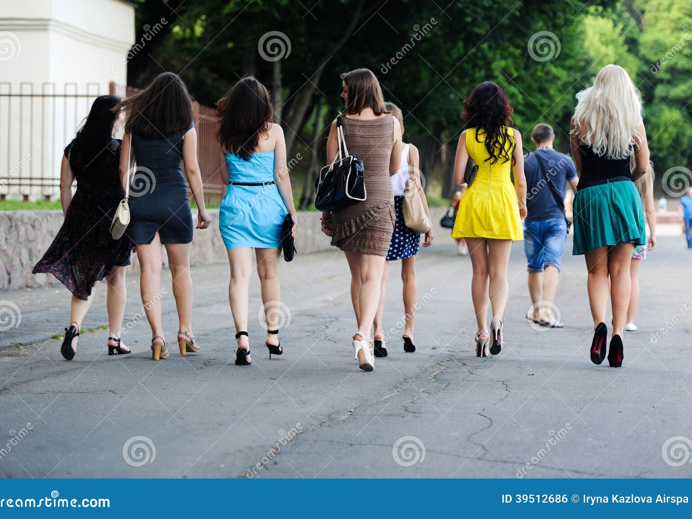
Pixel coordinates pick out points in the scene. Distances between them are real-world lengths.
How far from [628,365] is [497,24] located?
30.8m

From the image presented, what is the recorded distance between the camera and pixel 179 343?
12786mm

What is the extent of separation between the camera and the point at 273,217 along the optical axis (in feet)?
39.8

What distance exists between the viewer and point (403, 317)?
17986 mm

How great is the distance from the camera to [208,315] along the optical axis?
18028 millimetres

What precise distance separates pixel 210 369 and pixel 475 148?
267cm

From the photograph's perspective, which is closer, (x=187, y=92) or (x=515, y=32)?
(x=187, y=92)

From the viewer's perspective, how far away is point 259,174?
12.1m

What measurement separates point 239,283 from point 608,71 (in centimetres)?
292

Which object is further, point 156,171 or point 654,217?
point 654,217

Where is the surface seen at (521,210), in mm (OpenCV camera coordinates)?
(1277, -361, 13206)

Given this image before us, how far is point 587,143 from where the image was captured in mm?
12605

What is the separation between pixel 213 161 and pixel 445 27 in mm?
8621

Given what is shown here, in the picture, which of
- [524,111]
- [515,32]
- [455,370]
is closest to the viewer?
[455,370]

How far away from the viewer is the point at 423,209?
42.9 feet

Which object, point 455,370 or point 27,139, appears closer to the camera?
point 455,370

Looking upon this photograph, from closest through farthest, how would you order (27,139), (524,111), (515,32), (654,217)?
(654,217) < (27,139) < (515,32) < (524,111)

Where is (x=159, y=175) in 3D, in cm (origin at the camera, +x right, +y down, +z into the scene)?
(-125, -56, 1211)

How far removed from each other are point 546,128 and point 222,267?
42.5ft

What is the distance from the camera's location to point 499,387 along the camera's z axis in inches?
425

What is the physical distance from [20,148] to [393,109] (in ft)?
70.8

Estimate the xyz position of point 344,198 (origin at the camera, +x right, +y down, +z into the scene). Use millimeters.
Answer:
(-7, -396, 11820)
